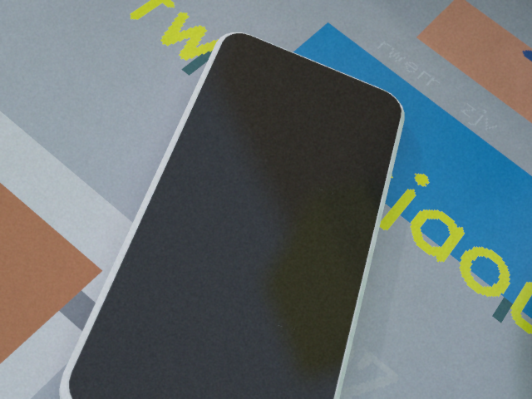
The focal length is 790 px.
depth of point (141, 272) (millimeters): 225
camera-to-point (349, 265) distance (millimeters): 245
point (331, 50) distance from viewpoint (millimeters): 304
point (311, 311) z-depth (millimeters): 233
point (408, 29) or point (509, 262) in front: point (509, 262)
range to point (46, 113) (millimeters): 254
